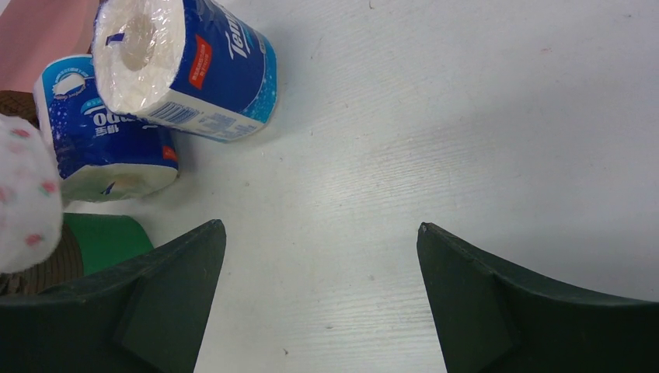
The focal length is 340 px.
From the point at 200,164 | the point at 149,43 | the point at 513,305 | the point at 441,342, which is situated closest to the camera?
the point at 513,305

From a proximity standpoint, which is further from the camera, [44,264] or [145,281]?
[44,264]

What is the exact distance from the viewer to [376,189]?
10.60 inches

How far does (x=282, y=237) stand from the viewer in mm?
304

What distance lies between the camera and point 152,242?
0.368 metres

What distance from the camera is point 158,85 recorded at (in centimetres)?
22.2

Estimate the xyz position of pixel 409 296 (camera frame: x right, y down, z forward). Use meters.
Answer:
(0.062, 0.083, 0.253)

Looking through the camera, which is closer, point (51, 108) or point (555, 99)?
point (555, 99)

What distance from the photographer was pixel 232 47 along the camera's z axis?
0.824 ft

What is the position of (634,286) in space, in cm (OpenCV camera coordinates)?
(18.3, 6.0, 19.8)

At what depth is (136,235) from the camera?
366mm

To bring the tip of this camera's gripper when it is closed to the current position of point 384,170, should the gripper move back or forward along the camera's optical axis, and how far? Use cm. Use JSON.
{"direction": "forward", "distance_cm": 11.8}

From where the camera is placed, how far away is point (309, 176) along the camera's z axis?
0.970ft

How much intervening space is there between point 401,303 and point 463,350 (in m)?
0.162

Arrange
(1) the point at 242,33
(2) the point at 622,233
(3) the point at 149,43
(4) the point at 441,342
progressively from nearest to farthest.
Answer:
1. (4) the point at 441,342
2. (2) the point at 622,233
3. (3) the point at 149,43
4. (1) the point at 242,33

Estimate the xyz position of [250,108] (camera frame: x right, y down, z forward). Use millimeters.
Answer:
(-65, -66, 285)

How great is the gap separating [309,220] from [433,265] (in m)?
0.175

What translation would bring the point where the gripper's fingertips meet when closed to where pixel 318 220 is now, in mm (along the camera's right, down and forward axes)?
(-5, 11, 141)

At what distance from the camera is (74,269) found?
296 millimetres

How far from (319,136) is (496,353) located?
9.23 inches

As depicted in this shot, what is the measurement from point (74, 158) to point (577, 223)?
0.372 metres

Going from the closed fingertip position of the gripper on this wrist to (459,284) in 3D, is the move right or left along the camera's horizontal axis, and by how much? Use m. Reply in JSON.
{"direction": "right", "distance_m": 0.043}

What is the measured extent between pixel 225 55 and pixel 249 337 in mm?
246

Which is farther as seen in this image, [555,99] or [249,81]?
[249,81]

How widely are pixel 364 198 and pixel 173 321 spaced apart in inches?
7.56

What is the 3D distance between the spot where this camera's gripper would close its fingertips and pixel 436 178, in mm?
133

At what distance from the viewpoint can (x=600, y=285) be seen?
20.5 centimetres
